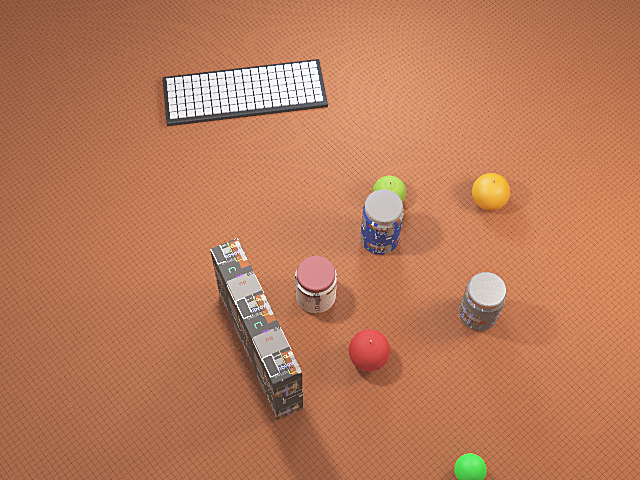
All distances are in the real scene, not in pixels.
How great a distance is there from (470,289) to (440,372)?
17.5 centimetres

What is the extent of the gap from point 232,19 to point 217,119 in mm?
293

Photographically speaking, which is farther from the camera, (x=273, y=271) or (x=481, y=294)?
(x=273, y=271)

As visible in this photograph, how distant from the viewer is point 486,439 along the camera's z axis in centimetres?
173.4

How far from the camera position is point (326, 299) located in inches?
70.99

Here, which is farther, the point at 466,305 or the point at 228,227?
the point at 228,227

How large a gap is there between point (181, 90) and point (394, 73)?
1.588 ft

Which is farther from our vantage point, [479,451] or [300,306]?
[300,306]

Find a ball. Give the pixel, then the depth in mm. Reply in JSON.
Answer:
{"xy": [470, 467], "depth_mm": 1653}

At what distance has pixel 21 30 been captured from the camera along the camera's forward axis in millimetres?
2192

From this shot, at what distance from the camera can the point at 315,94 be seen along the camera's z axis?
2.090m

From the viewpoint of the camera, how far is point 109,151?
2.033m

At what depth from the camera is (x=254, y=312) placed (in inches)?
64.50

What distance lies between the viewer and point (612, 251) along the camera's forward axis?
75.73 inches

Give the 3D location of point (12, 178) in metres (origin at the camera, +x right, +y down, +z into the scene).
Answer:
(-0.656, -0.131, 1.998)

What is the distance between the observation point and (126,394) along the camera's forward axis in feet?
5.811

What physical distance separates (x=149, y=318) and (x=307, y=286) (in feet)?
1.083

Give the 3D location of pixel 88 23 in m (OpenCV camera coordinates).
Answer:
(-0.545, -0.509, 2.204)
